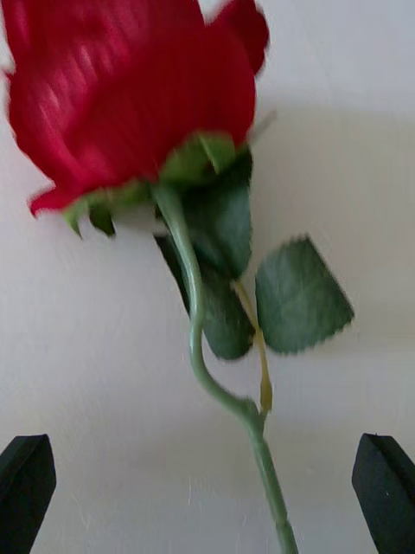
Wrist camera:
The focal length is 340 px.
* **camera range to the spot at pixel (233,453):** 13.1 centimetres.
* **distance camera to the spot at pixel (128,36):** 8.3 centimetres.
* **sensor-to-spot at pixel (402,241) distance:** 16.7 centimetres.
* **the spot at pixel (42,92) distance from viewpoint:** 8.9 centimetres.
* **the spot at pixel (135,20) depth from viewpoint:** 8.3 centimetres.
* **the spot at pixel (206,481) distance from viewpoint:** 12.6 centimetres.
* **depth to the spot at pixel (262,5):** 17.3 centimetres.
